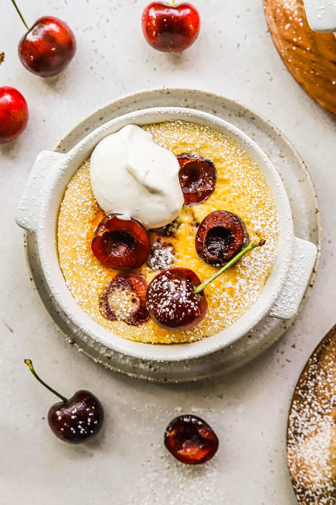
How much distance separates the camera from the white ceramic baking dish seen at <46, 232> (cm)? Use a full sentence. Measured from the camera, the white ceramic baking dish seen at <46, 232> is 31 centimetres away.
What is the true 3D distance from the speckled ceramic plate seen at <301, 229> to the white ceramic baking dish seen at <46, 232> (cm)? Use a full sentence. In the real scene, the speckled ceramic plate seen at <301, 229> and the white ceramic baking dish seen at <46, 232> are separated by 13 centimetres, point to point.
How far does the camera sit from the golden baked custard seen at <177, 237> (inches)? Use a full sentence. Along the camera's viewing axis, the golden baked custard seen at <177, 237> is 12 inches out.
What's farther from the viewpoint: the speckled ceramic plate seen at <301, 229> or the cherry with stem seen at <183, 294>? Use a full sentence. In terms of distance to the camera, between the speckled ceramic plate seen at <301, 229> and the cherry with stem seen at <183, 294> the larger belongs to the speckled ceramic plate.
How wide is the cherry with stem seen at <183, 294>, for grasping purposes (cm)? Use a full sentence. The physical width of the cherry with stem seen at <183, 294> comes out to 3 centimetres.
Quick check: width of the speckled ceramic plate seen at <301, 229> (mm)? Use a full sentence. The real-world width of the speckled ceramic plate seen at <301, 229> is close to 146 millimetres.
